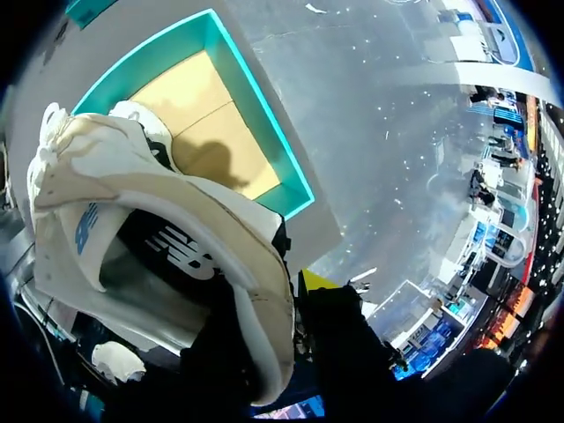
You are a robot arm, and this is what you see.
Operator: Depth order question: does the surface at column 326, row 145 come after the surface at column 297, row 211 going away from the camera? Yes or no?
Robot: Yes
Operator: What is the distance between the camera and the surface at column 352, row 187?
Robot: 162 cm
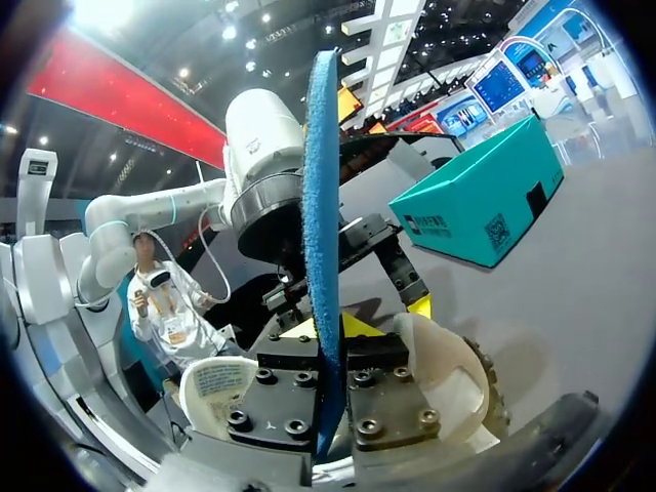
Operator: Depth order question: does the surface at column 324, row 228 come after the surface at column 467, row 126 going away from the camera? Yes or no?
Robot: No
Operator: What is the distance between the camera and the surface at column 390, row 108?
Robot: 645 cm
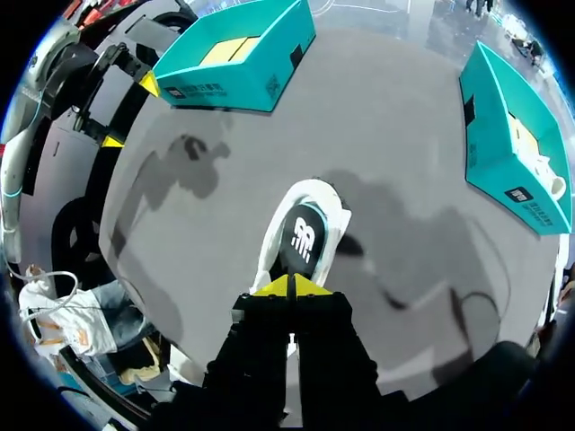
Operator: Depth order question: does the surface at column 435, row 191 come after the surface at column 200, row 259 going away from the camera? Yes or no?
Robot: No
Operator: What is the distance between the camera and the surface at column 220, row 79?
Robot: 26 cm
